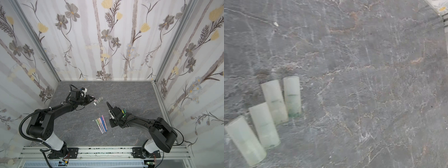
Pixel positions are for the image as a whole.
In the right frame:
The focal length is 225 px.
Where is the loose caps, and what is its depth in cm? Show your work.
Position in the image: (266, 127)
Endpoints: (256, 105), (272, 146)
Size in the image = √((272 - 256)² + (146 - 105)²) = 44 px
Physical size ≈ 3.4 cm
Distance = focal length × physical size / size in the image = 225 × 3.4 / 44 = 17.4 cm
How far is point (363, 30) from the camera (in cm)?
33.9
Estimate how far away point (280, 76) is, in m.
0.22
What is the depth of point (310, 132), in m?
0.23
